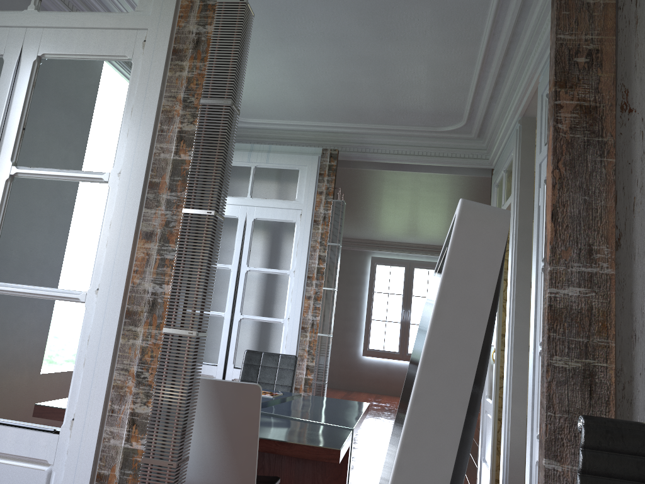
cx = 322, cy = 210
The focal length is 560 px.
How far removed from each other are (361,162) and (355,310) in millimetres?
6132

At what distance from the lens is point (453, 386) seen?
227mm

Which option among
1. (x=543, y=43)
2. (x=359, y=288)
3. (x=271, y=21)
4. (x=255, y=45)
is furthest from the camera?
(x=359, y=288)

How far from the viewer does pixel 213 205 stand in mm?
1873

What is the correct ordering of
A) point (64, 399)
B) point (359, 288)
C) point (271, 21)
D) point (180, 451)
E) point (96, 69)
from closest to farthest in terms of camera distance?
point (180, 451) → point (64, 399) → point (96, 69) → point (271, 21) → point (359, 288)

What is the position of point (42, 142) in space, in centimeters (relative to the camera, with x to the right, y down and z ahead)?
(-105, -26, 210)

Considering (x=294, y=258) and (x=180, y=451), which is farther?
(x=294, y=258)

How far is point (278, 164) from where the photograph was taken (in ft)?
17.2

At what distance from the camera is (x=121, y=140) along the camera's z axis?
203 centimetres

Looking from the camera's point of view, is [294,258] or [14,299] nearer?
[14,299]

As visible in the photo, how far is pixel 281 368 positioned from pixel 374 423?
3.59m

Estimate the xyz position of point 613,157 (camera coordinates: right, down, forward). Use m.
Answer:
(0.86, -0.16, 1.64)

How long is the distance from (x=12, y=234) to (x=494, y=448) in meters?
3.65

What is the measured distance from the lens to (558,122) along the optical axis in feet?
5.54

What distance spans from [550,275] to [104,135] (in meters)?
1.60

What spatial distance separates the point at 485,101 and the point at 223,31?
280cm

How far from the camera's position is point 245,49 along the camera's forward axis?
2.07 meters

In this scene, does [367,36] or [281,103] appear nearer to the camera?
[367,36]

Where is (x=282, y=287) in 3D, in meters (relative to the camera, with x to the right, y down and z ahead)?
(-0.38, 0.74, 5.35)

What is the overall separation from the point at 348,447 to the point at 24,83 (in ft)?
7.01

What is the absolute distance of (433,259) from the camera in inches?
445

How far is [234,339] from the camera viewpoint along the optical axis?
4.95 metres

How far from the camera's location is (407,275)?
11.2 meters
